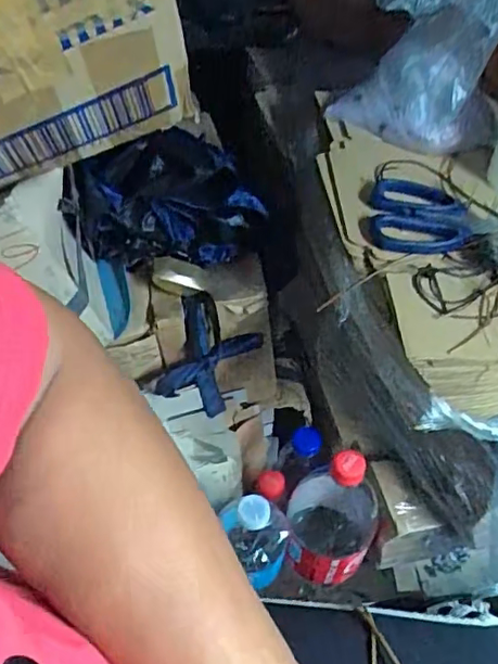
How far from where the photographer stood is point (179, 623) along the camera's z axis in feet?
0.747

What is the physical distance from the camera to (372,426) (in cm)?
64.2

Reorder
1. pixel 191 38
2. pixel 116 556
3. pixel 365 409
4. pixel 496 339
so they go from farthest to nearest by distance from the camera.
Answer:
pixel 191 38
pixel 365 409
pixel 496 339
pixel 116 556

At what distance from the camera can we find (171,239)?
1.923 feet

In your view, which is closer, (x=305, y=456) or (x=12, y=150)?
(x=12, y=150)

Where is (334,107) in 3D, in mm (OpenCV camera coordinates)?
(80, -206, 592)

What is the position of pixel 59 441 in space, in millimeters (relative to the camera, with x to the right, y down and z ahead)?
(-74, 43, 237)

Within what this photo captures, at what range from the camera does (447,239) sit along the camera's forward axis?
483 millimetres

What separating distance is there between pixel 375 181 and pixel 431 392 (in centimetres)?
20.3

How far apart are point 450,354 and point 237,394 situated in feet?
0.942

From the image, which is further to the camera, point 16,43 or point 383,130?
point 383,130

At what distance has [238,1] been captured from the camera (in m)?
0.778

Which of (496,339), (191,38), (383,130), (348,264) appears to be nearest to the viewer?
(496,339)

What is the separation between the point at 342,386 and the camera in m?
0.649

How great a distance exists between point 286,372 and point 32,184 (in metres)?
0.340

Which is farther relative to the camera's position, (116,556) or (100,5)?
(100,5)

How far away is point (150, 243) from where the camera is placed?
0.590 m

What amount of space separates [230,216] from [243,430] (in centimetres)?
23.2

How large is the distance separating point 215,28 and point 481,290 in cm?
54.4

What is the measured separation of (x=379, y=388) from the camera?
58.4 centimetres

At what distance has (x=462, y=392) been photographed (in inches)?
16.95

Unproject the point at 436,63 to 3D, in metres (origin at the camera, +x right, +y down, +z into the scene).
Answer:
(0.161, -0.226, 0.545)

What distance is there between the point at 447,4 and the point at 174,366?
390mm
